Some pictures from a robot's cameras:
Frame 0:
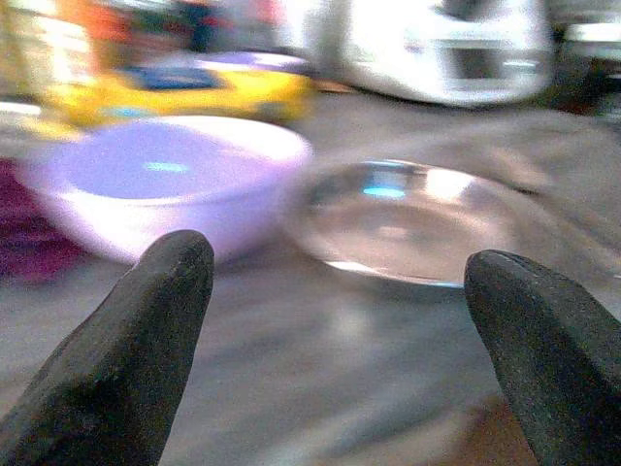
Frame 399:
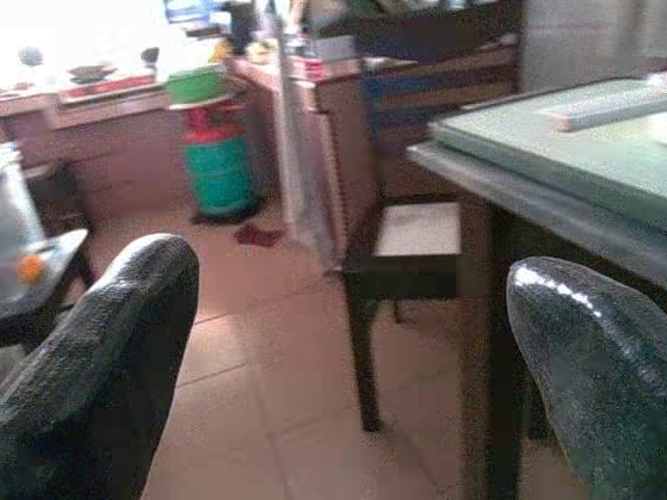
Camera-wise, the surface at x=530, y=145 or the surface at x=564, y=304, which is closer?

The surface at x=564, y=304 is the nearer one.

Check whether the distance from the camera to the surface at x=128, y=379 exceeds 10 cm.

No.

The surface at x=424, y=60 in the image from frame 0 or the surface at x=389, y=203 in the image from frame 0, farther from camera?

It would be the surface at x=424, y=60 in the image from frame 0.

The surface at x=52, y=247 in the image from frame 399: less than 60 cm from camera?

No.

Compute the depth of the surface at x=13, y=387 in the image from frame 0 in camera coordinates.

Approximately 15.7 cm.

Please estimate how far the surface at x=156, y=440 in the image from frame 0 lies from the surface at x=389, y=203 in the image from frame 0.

They're about 22.2 cm apart.

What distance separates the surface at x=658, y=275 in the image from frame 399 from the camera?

Roughly 29.0 cm from the viewpoint.

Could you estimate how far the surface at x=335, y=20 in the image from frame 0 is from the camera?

About 70.3 cm.

